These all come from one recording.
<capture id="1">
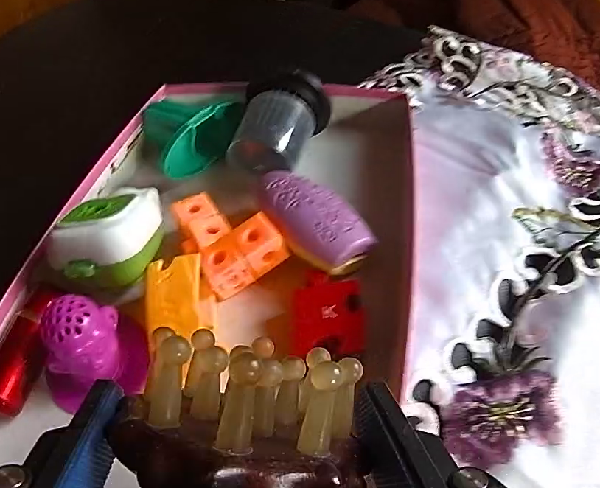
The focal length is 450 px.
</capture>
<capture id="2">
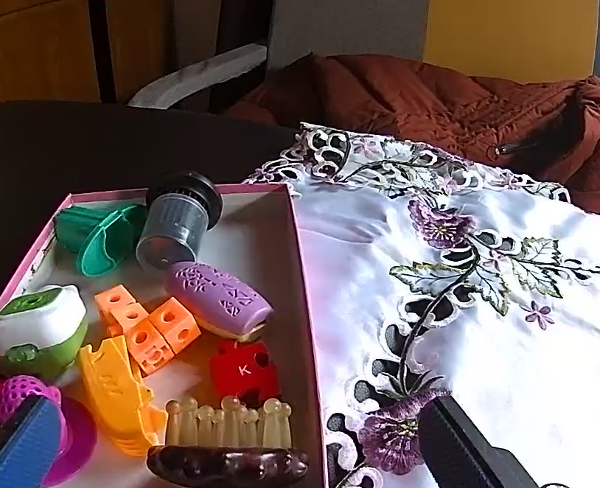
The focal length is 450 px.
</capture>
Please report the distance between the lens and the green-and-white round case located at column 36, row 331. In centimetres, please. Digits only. 19.5
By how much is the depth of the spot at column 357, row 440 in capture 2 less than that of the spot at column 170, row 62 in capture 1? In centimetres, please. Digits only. 20.8
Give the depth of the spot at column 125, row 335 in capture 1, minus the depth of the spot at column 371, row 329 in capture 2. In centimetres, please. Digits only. -7.4
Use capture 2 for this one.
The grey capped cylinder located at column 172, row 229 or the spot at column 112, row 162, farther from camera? spot at column 112, row 162
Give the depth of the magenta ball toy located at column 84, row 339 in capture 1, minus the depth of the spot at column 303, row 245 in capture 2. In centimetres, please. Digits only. -17.6
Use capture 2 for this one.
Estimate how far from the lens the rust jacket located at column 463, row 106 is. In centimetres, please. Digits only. 74.1
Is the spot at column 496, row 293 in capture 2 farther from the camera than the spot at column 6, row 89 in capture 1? nope
